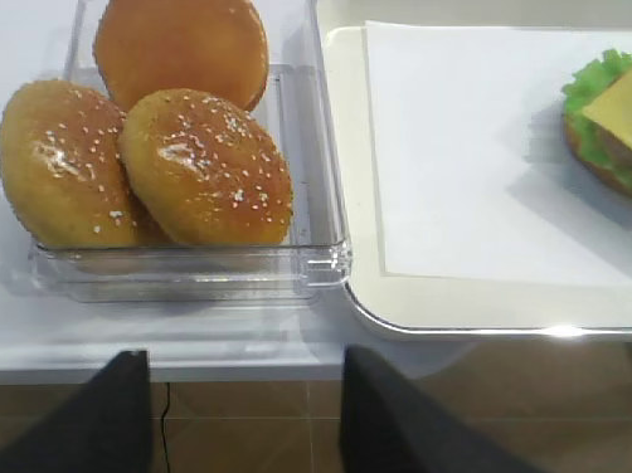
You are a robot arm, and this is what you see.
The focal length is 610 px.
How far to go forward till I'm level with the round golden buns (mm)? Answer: ~160 mm
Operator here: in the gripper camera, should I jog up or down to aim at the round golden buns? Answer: Up
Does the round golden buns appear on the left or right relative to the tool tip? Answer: Left
